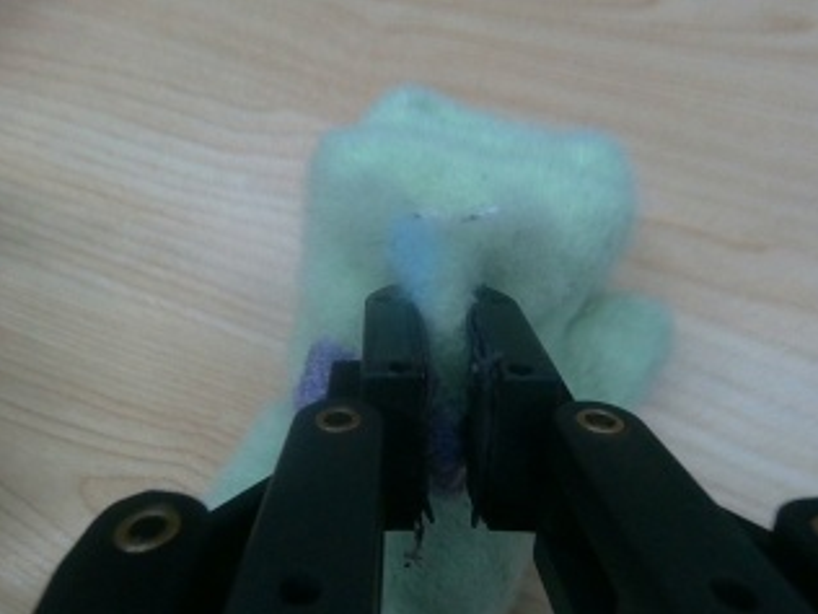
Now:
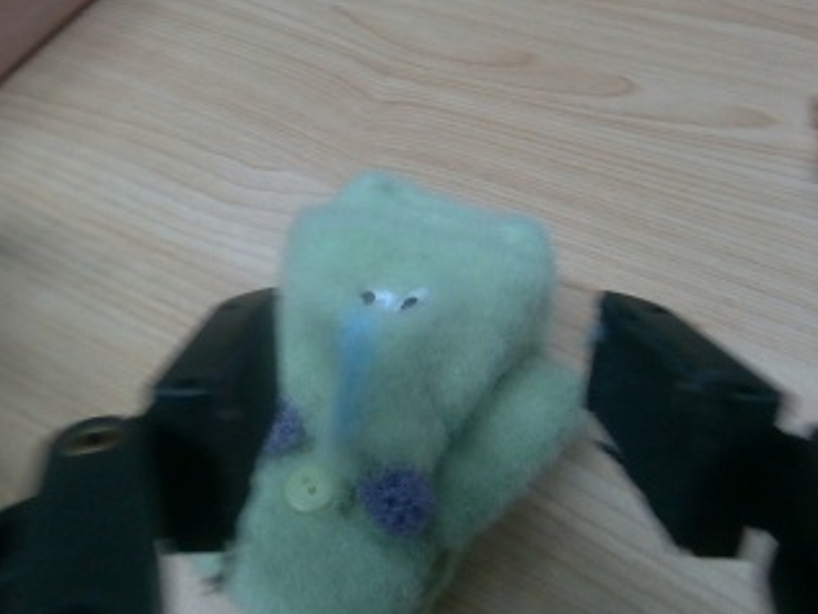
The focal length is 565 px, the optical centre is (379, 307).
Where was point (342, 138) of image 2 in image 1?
[342, 70]
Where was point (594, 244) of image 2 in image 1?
[637, 168]
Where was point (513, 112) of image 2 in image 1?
[530, 31]
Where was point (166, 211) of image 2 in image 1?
[150, 163]
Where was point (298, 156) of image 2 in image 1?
[295, 93]
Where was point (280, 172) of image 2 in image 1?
[276, 112]
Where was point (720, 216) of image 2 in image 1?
[769, 128]
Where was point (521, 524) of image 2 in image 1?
hidden
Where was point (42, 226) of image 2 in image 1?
[5, 191]
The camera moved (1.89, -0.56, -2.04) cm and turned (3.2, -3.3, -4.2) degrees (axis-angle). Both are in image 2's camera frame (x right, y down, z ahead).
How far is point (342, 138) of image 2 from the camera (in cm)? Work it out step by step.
Same point in image 1: (342, 70)
Lens distortion: small
With the camera's turn undone = (342, 70) rotated by (-3.2, 3.3, 4.2) degrees = (391, 106)
Shift in x = 391 − 342 = 49 px
Pixels from centre = 391 − 379 = 12 px
Depth = (focal length × move right − pixels from centre × move ahead) / shift = (565 × 1.89 − 12 × (-2.04)) / 49 = (1067.85 − (-24.48)) / 49 = 1092.33 / 49 = 22.3 cm
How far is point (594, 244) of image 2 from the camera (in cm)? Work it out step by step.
Same point in image 1: (637, 168)
Lens distortion: small
With the camera's turn undone = (637, 168) rotated by (-3.2, 3.3, 4.2) degrees = (683, 218)
Shift in x = 683 − 594 = 89 px
Pixels from centre = 683 − 379 = 304 px
Depth = (focal length × move right − pixels from centre × move ahead) / shift = (565 × 1.89 − 304 × (-2.04)) / 89 = (1067.85 − (-620.16)) / 89 = 1688.01 / 89 = 19.0 cm
